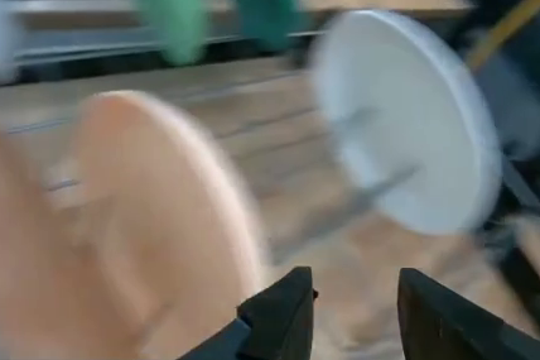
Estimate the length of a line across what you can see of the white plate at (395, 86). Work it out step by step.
True size: about 21.8 cm
Opposite edges: (366, 10), (451, 231)
Size in pixels = sqrt((451 - 366)^2 + (231 - 10)^2) = 237 px
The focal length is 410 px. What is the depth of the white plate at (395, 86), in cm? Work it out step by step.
Distance = focal length * true size / size in pixels = 410 * 21.8 / 237 = 37.7 cm
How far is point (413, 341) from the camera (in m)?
0.091
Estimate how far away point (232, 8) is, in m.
0.500
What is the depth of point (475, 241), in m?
0.632
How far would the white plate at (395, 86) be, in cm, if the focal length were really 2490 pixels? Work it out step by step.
Distance = focal length * true size / size in pixels = 2490 * 21.8 / 237 = 229.0 cm
